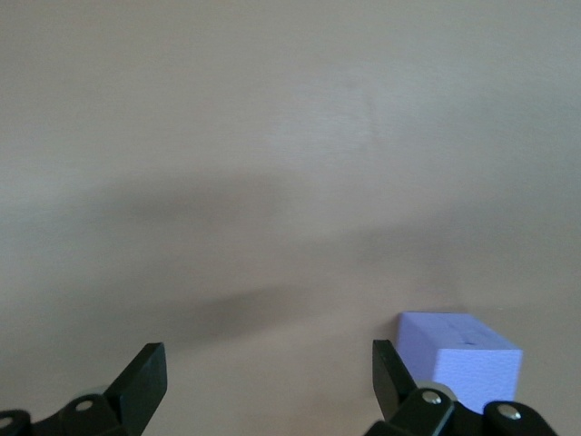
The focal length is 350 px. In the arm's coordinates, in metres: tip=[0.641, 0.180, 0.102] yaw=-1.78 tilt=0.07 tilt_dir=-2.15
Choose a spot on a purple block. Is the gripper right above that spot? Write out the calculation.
Purple block: at (463, 350)
Going straight down, the gripper lands at: (267, 279)
Offset right in the image ≈ 0.127 m
Offset up in the image ≈ -0.036 m
Image right, in the arm's axes = (cos(yaw), sin(yaw)) = (cos(-1.78), sin(-1.78)) = (-0.208, -0.978)
Image up, in the arm's axes = (-sin(yaw), cos(yaw)) = (0.978, -0.208)
Move = offset right * image right + offset up * image up = 0.127 * (-0.208, -0.978) + (-0.036) * (0.978, -0.208) = (-0.062, -0.117) m
Goal = tip + move = (0.641, 0.180) + (-0.062, -0.117) = (0.579, 0.063) m
Distance to move = sqrt((-0.062)^2 + (-0.117)^2) = 0.132 m
Lined up (within 0.02 m)? 0.132 >= 0.02, so no
